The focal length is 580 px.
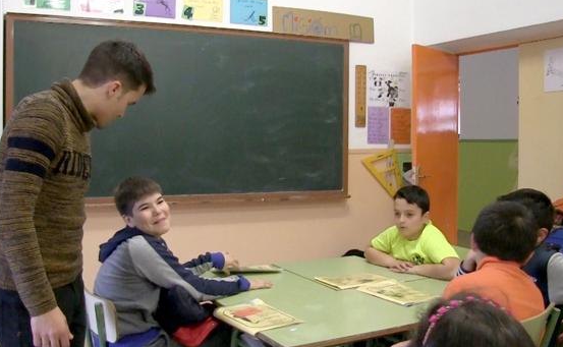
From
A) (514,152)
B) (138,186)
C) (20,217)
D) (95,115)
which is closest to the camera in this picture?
(20,217)

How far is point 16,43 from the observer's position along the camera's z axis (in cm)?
362

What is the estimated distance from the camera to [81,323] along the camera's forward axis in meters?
1.81

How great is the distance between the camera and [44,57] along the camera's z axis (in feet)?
12.1

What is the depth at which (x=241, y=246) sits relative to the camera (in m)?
4.39

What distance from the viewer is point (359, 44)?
15.8 feet

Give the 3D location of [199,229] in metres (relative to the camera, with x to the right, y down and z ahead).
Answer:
(-0.60, 0.41, 4.23)

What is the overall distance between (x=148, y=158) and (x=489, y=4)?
2751mm

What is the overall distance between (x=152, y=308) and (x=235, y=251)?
2.20 m

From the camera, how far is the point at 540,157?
14.3 feet

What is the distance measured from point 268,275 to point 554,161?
2.63 metres

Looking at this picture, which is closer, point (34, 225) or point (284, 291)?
point (34, 225)

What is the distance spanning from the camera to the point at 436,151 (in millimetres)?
4928

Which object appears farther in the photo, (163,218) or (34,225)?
(163,218)

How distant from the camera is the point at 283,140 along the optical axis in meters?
4.49

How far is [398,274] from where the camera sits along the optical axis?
2736 millimetres

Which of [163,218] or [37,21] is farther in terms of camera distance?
[37,21]

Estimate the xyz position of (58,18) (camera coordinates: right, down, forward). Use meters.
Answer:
(-1.42, -0.99, 3.71)

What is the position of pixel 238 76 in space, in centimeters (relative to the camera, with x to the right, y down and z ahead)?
(-31, -71, 428)

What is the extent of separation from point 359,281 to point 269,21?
8.17 feet

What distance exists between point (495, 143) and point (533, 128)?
2889mm

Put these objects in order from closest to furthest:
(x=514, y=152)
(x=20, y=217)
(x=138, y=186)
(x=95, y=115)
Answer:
(x=20, y=217) < (x=95, y=115) < (x=138, y=186) < (x=514, y=152)

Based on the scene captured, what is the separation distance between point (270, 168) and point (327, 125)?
0.61 m
